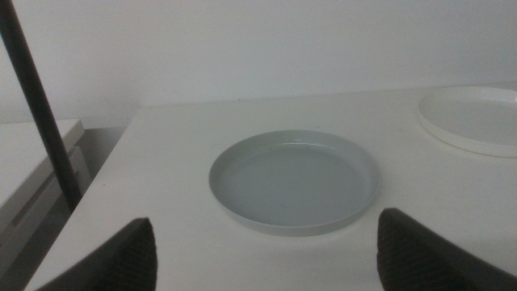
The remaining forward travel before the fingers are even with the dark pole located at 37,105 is 29 cm.
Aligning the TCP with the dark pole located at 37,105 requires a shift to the left.
